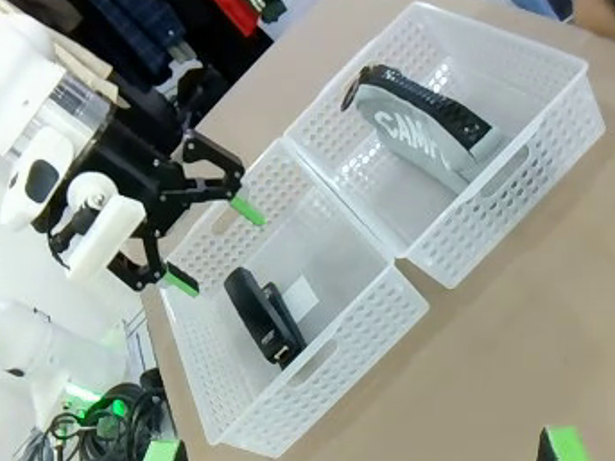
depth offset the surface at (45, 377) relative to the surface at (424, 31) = 33.1 cm
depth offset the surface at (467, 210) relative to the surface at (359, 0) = -48.4 cm
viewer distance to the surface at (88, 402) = 101.5 cm
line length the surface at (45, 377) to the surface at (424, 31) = 80.8 cm
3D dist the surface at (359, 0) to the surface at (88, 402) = 77.6 cm
